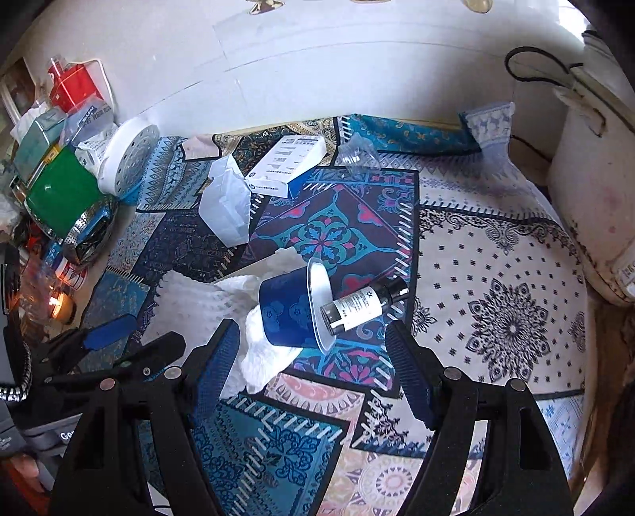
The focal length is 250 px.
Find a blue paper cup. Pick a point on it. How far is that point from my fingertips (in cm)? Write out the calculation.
Where the fingertips would meet: at (312, 330), depth ≈ 12.9 cm
Blue paper cup: at (292, 298), depth ≈ 15.5 cm
Ahead = object depth - fingertip depth = 15.5 - 12.9 = 2.6 cm
Right of the fingertips ≈ -1.3 cm
Down from the fingertips ≈ -1.4 cm
Distance = √(ahead² + right² + down²) = √(2.6² + (-1.3)² + (-1.4)²) = 3.2 cm
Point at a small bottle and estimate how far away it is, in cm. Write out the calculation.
Position in the image: (360, 307)
Edge pixels: (359, 289), (373, 318)
Span in pixels = √((373 - 359)² + (318 - 289)²) = 32 px
True span ≈ 2.5 cm
Distance from the camera = focal length × true span / span in pixels = 250 × 2.5 / 32 = 19.5 cm
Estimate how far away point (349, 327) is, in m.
0.18
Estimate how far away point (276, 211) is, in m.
0.30
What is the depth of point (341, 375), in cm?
18.1
